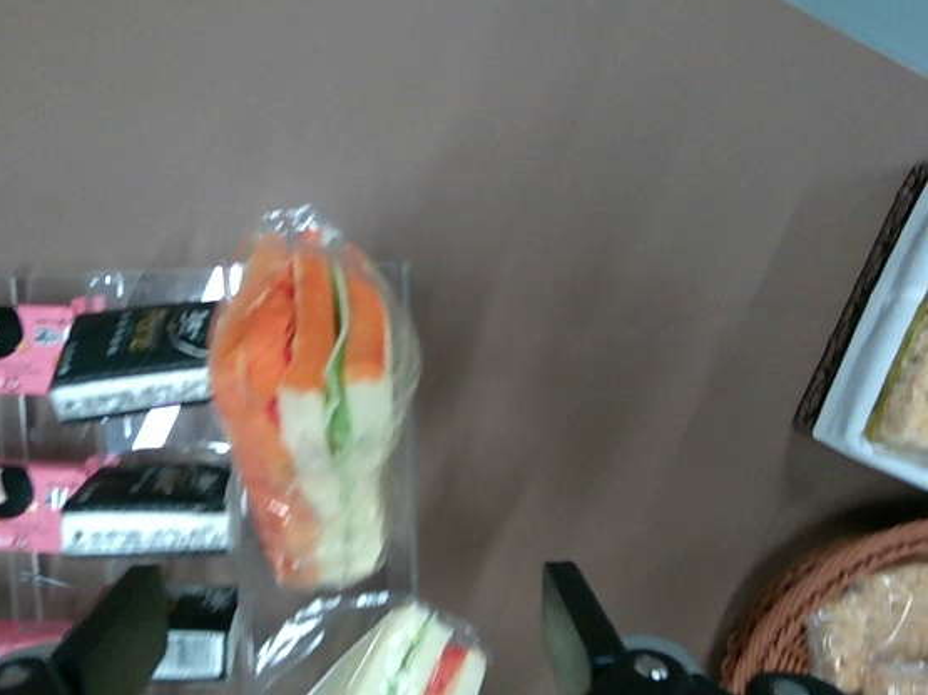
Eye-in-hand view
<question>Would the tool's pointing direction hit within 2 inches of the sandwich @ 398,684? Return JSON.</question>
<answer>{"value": false}</answer>
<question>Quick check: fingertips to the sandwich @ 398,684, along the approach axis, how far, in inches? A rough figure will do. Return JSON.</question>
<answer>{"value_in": 4}</answer>
